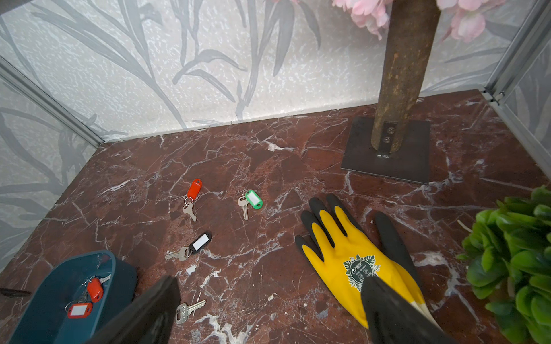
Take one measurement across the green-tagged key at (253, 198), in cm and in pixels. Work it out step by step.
Real size ≈ 4.5 cm
Endpoints: (247, 191), (260, 207)
Size in the image = sqrt((260 - 247)^2 + (207 - 191)^2) = 21 px
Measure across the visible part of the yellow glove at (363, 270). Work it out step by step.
Real size ≈ 8.4 cm
Endpoints: (335, 297), (382, 253)
Size in the image = sqrt((382 - 335)^2 + (297 - 253)^2) = 64 px
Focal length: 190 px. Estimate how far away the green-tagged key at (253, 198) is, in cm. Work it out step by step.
Distance = focal length * real size / size in the image = 190 * 4.5 / 21 = 40.7 cm
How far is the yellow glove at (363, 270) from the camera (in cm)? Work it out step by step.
Distance = focal length * real size / size in the image = 190 * 8.4 / 64 = 24.9 cm
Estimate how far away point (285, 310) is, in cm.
28.3
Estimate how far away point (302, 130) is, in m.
0.477
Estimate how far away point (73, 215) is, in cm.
53.2
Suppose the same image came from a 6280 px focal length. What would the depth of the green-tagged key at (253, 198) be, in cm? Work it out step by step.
Distance = focal length * real size / size in the image = 6280 * 4.5 / 21 = 1345.7 cm
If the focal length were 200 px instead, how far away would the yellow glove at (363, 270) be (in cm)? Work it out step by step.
Distance = focal length * real size / size in the image = 200 * 8.4 / 64 = 26.2 cm
